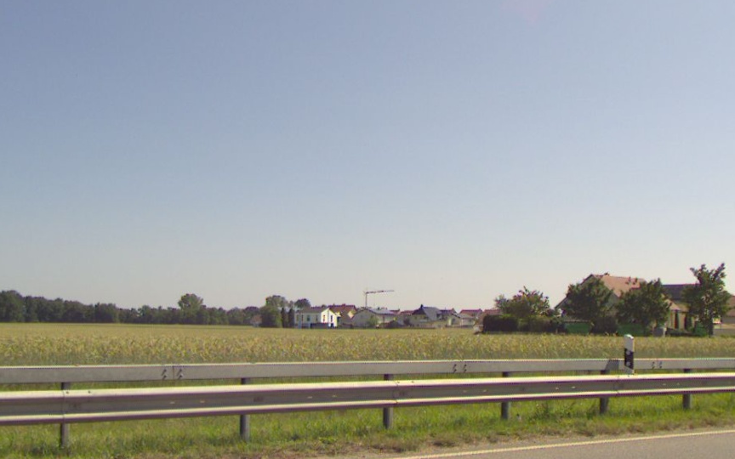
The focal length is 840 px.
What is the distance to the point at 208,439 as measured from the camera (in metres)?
8.52

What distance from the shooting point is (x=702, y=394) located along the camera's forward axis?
1542 centimetres

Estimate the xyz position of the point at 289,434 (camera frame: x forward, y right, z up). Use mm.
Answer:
(8952, -858, -2152)

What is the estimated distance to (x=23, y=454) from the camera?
284 inches

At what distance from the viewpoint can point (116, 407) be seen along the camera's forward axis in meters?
7.83

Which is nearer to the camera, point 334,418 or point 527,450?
point 527,450

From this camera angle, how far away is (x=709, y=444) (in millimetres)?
10201

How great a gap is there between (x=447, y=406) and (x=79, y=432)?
489 cm

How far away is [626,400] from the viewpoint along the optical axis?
14.0 meters

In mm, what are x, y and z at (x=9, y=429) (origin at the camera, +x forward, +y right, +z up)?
(9020, -4088, -2180)

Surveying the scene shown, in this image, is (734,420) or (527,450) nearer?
(527,450)

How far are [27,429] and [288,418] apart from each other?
357 cm

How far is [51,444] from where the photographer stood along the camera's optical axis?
765cm

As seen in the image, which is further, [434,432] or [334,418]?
[334,418]

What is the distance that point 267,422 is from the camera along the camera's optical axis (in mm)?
10187

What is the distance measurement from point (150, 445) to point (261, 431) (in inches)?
58.0

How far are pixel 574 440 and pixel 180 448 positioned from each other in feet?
15.7

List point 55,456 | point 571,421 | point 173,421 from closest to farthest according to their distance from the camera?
point 55,456
point 173,421
point 571,421

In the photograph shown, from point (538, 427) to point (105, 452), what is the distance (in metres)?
5.59

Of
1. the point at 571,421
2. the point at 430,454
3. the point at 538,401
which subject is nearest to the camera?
the point at 430,454

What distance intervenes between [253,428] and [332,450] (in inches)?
46.4

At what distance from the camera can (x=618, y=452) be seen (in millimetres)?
9195

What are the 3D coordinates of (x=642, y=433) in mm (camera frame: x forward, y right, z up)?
(10940, 3451, -2495)
